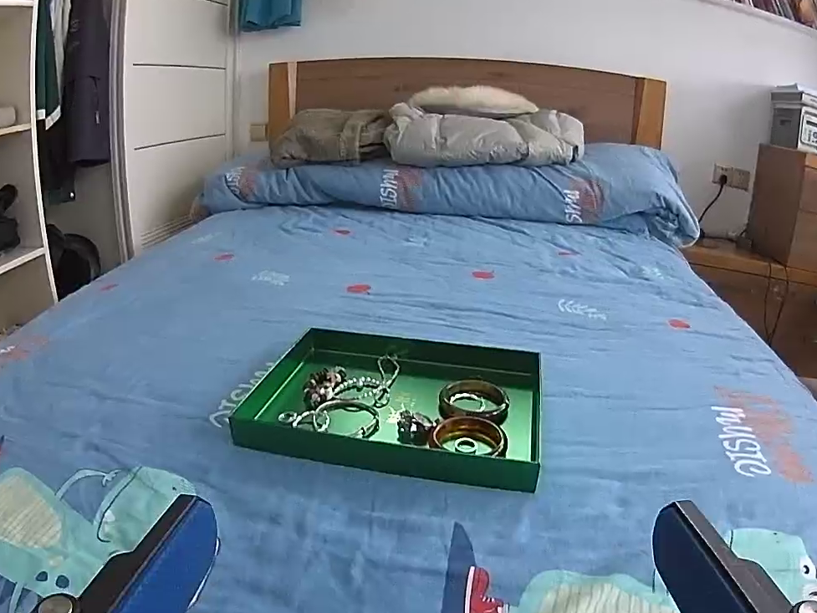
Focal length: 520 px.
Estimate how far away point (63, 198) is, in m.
1.319
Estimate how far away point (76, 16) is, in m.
1.059
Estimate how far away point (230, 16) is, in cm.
175.6
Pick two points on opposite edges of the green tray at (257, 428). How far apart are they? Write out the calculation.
True size: about 31.3 cm
Edges: (252, 386), (540, 423)
Size in pixels = sqrt((540 - 252)^2 + (423 - 386)^2) = 290 px
